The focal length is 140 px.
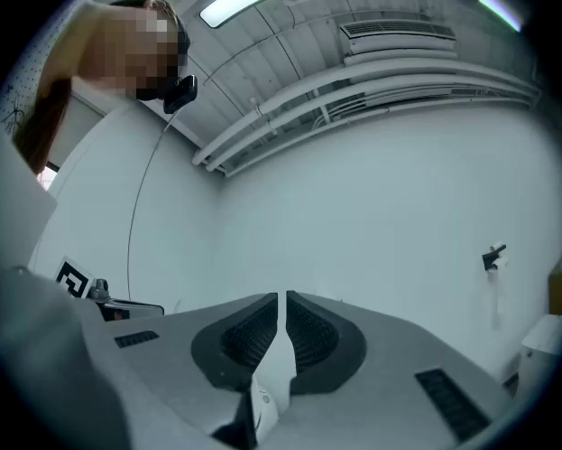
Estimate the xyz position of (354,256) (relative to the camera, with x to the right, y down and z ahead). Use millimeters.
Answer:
(417, 175, 705)

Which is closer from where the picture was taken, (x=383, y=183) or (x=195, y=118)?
(x=383, y=183)

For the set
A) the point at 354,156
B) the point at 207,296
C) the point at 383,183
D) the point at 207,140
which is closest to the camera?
the point at 383,183

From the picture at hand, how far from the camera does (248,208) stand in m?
1.236

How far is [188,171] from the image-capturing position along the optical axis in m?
1.213

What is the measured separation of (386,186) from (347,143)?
497 millimetres

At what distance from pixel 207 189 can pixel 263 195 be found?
2.366ft

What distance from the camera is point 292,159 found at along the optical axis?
1176 millimetres

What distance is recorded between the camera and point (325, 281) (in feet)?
2.428

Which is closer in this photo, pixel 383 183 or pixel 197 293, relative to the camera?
pixel 383 183

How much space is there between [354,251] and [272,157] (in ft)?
3.792

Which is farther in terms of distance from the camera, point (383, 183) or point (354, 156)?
point (354, 156)

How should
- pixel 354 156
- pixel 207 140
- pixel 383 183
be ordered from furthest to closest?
pixel 207 140, pixel 354 156, pixel 383 183

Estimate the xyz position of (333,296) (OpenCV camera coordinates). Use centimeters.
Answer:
(29.4, 40.3, 68.8)

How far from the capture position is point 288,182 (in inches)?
43.78

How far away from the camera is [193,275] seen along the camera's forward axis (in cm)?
101.7

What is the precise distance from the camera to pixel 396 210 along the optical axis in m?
0.658

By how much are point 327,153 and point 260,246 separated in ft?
3.048

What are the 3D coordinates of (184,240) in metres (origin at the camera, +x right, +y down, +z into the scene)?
(-0.836, 0.137, 1.032)

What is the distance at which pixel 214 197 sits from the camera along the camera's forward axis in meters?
1.466

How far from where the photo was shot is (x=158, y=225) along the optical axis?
856mm

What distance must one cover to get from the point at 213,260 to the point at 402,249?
1499mm

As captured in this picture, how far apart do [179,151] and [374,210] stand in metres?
1.811
